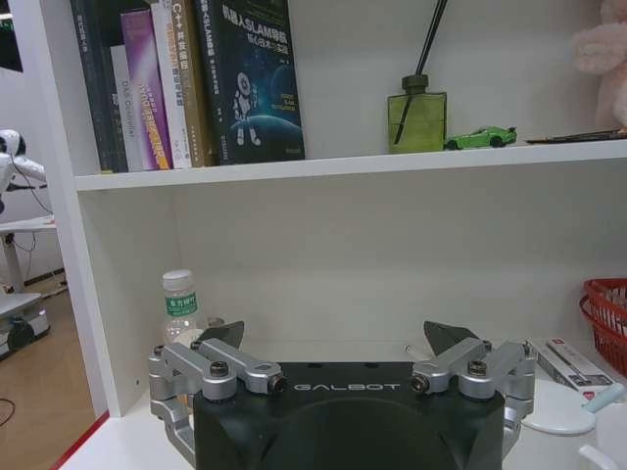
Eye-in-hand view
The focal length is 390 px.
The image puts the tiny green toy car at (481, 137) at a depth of 0.41 m.
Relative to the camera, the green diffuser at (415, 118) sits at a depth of 0.62 m.
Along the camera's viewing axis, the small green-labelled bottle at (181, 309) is 0.54 m out.
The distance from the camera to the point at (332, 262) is 0.73 m.
